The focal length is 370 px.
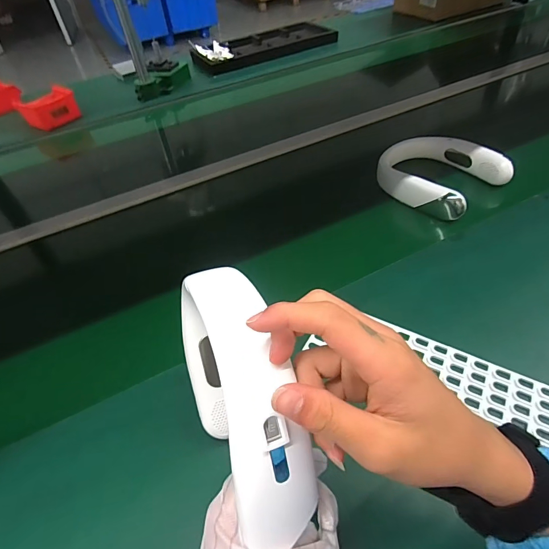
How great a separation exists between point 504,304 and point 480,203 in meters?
0.303

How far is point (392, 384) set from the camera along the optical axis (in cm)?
17.4

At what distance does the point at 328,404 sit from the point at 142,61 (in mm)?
1149

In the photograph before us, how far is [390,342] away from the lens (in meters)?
0.183

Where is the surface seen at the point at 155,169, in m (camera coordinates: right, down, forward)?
(-0.453, -0.401, 1.414)

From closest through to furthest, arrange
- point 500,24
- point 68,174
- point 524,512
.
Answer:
point 524,512
point 68,174
point 500,24

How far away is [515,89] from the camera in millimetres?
2060

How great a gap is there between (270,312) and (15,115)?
1257mm

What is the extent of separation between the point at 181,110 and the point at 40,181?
19.01 inches

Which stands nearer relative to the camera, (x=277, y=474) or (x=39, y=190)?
(x=277, y=474)

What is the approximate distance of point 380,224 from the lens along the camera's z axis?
679 mm

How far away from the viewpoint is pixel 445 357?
0.448m

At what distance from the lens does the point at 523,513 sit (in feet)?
0.679

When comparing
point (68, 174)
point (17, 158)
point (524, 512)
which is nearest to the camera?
point (524, 512)

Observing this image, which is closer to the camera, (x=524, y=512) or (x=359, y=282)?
(x=524, y=512)

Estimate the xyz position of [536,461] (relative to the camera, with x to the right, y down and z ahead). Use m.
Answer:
(0.156, 0.111, 0.221)

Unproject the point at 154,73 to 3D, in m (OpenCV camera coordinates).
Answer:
(-0.353, -0.589, 1.087)

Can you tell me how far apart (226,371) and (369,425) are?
8.2 centimetres

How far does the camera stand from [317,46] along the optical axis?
4.255 ft

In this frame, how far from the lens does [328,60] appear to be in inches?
51.08

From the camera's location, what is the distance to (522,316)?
0.488m

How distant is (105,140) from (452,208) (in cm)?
100.3

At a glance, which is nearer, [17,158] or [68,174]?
[17,158]
